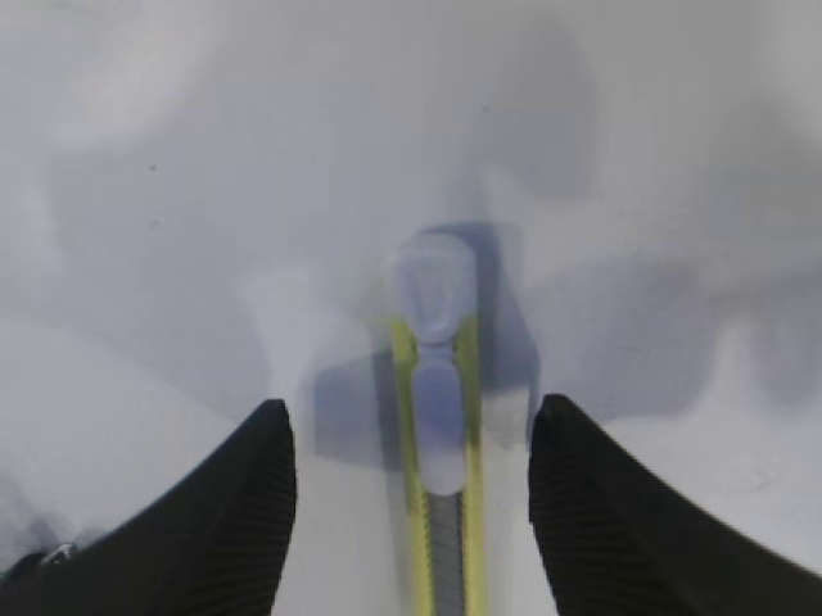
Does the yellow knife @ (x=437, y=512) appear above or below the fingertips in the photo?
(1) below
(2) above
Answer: (1) below
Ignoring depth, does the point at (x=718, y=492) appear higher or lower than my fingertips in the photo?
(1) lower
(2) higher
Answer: (1) lower
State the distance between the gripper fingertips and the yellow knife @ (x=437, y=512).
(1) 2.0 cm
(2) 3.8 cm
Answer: (1) 2.0 cm
